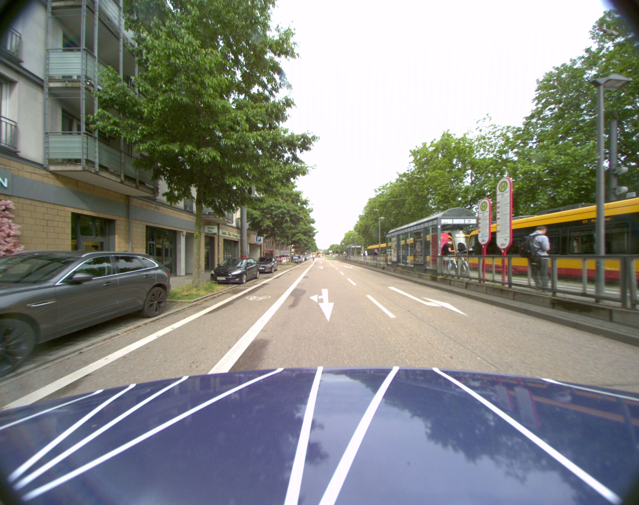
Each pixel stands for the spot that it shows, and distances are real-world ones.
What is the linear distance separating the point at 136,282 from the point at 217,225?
50.8 feet

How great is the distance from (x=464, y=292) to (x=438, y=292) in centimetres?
98

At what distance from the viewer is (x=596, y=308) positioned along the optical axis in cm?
434

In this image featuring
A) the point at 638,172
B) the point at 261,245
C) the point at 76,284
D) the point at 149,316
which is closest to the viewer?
the point at 76,284

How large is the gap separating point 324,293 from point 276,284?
417 centimetres

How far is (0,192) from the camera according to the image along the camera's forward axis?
626 cm

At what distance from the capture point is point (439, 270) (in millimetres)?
10339

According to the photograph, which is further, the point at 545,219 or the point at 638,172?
the point at 638,172

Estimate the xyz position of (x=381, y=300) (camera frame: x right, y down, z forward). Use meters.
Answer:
(2.20, 1.63, 8.08)

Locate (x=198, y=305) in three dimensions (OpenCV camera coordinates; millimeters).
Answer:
(-4209, 1743, 7736)

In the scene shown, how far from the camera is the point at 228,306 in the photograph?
7.63 meters

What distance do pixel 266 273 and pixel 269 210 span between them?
7.86m

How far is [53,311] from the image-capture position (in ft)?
11.4

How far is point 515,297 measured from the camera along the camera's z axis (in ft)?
19.9

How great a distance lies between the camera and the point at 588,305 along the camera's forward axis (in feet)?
14.7

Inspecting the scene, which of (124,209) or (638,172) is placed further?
(638,172)

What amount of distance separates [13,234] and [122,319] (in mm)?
5182

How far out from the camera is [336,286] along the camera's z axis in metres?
11.8

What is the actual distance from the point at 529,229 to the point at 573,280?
3.24m

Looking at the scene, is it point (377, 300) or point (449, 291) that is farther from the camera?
point (449, 291)

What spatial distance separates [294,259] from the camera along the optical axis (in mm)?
40912

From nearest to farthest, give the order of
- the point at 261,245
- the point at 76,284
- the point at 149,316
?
the point at 76,284 → the point at 149,316 → the point at 261,245

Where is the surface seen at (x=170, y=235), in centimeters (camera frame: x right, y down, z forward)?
(-968, -127, 1445)
